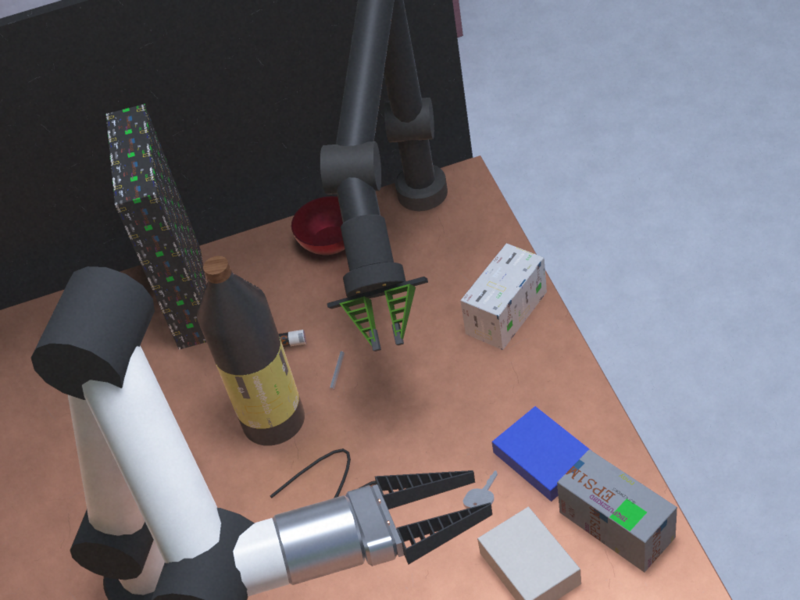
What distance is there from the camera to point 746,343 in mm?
2429

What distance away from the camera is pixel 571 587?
141.2 centimetres

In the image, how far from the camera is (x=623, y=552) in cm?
142.7

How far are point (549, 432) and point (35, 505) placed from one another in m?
0.69

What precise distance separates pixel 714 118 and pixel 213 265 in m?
1.80

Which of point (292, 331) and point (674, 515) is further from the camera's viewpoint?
point (292, 331)

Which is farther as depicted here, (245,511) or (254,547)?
(245,511)

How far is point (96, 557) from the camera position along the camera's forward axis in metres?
1.37

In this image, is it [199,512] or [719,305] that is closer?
[199,512]

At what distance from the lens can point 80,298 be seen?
1.08 m

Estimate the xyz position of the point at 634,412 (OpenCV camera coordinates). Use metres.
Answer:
(0.460, 0.221, 2.356)

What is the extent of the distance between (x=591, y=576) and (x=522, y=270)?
44.3 centimetres

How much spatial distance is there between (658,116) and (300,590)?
181.9 centimetres

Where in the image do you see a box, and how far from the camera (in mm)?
(529, 558), 1411 mm

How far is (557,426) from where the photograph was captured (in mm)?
1542

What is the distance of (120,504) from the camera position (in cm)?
130.0

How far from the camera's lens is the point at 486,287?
1655mm

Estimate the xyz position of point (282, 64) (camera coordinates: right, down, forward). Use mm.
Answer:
(-178, -356, 1817)
